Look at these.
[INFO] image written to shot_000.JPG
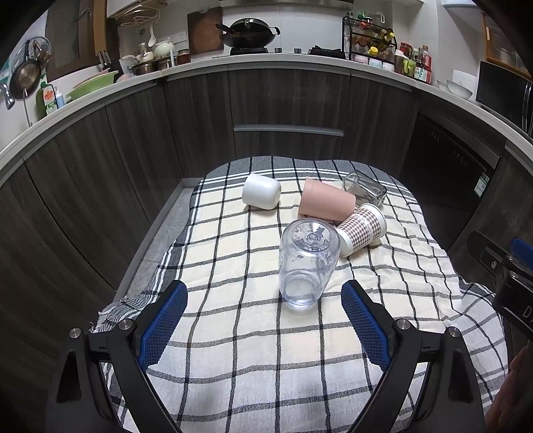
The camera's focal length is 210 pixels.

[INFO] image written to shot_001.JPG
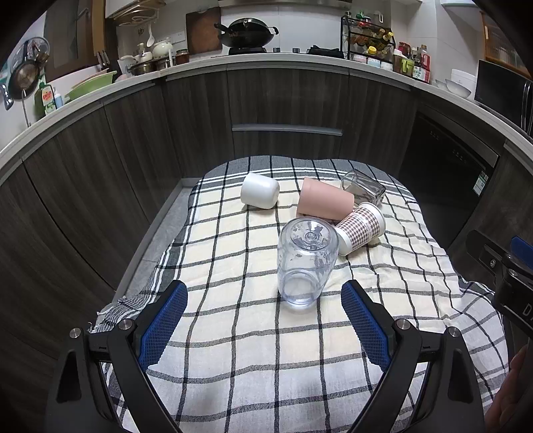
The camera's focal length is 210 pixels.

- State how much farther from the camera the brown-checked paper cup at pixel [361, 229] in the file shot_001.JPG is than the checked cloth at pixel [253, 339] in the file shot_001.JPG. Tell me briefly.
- About 7.0 centimeters further away.
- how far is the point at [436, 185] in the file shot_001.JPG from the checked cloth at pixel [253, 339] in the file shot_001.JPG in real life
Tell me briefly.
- That's roughly 96.5 centimeters.
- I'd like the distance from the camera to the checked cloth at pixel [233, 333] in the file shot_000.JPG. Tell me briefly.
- Depth: 25.1 centimeters.
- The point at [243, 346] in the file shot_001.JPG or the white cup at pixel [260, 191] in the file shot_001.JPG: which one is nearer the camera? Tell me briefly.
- The point at [243, 346] in the file shot_001.JPG is nearer the lens.
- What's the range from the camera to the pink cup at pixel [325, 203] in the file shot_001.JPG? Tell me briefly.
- Close to 36.8 centimeters.
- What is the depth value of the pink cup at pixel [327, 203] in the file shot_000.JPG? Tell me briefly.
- 36.8 centimeters from the camera.
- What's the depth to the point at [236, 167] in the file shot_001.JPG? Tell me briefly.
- It's about 56.2 centimeters away.
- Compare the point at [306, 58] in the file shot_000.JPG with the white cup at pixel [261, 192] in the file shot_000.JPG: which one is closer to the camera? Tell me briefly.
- It looks like the white cup at pixel [261, 192] in the file shot_000.JPG is nearer.
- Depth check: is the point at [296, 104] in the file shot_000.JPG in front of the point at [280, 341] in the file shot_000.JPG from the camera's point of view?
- No
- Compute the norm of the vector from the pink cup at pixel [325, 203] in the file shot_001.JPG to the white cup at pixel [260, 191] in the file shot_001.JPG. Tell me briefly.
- They're about 12.5 centimeters apart.
